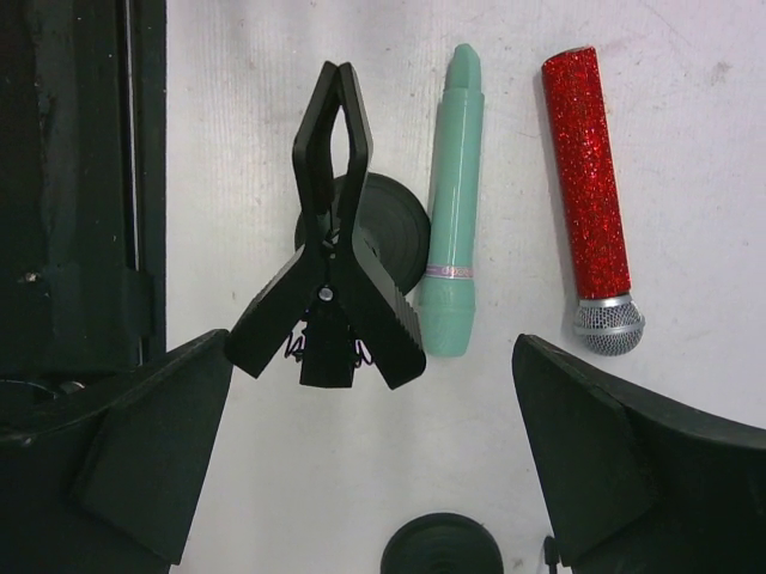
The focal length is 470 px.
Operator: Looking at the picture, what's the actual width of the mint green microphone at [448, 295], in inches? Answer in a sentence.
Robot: The estimated width of the mint green microphone at [448, 295] is 1.3 in.
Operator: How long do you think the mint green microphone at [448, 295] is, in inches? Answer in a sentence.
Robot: The actual length of the mint green microphone at [448, 295] is close to 9.3 in.
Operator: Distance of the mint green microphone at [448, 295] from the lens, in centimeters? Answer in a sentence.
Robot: Seen from the camera, the mint green microphone at [448, 295] lies at a depth of 35.5 cm.
